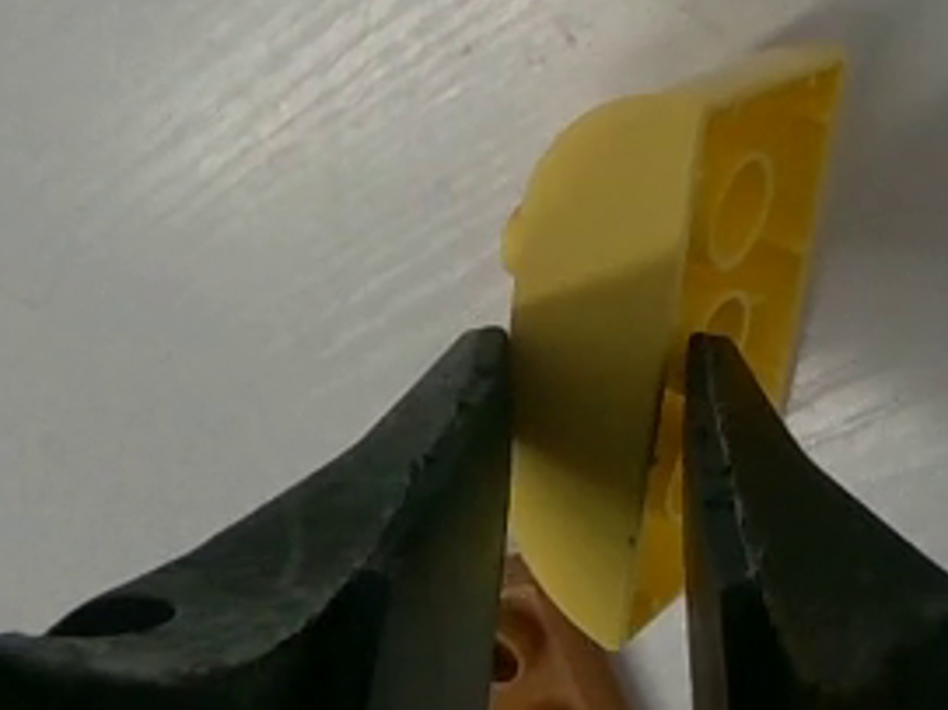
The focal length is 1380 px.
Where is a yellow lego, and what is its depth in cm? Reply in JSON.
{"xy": [662, 225], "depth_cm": 13.3}
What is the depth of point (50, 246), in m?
0.20
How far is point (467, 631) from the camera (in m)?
0.10
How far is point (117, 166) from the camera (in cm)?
18.9
